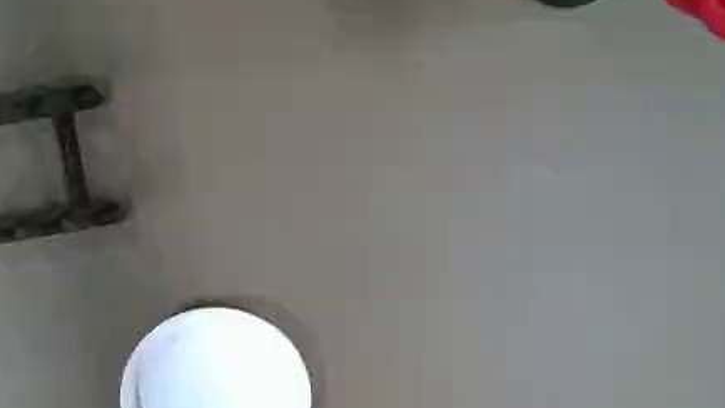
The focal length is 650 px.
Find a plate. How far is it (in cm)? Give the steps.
Position in the image: (216, 393)
Edges: (119, 397), (311, 397)
Size in pixels = 311 - 119 = 192 px
Real size ≈ 19.0 cm
Depth = focal length · real size / size in pixels = 650 · 19.0 / 192 = 64.3 cm
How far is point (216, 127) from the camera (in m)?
0.602
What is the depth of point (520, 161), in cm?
61.6
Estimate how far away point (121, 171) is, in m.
0.606
